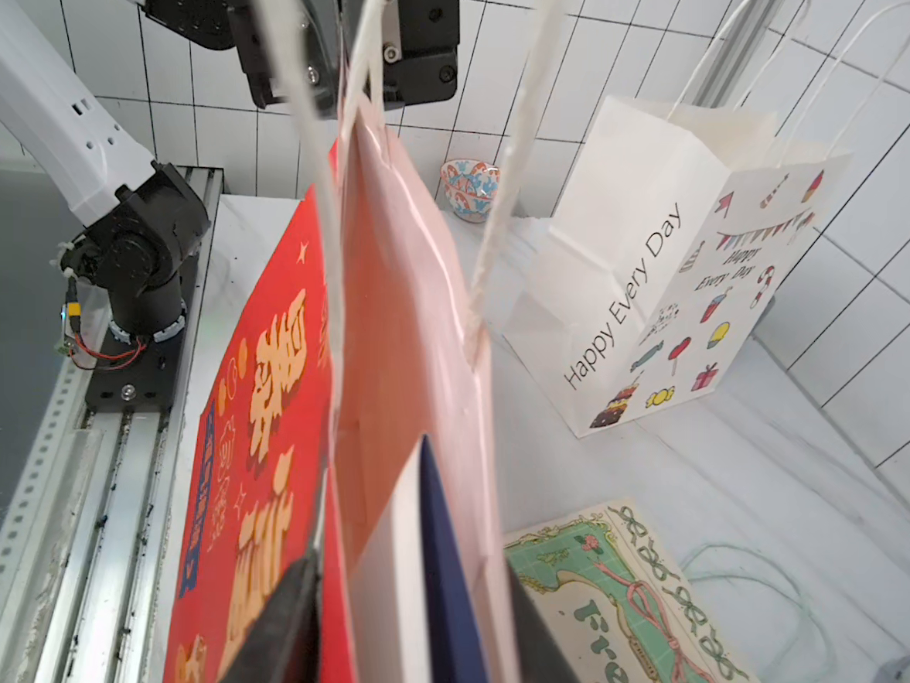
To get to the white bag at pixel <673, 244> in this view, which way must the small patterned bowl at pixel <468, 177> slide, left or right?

Right.

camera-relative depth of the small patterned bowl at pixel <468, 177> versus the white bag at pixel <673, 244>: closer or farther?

Farther.

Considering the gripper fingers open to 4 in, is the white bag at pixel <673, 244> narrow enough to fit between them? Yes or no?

No.

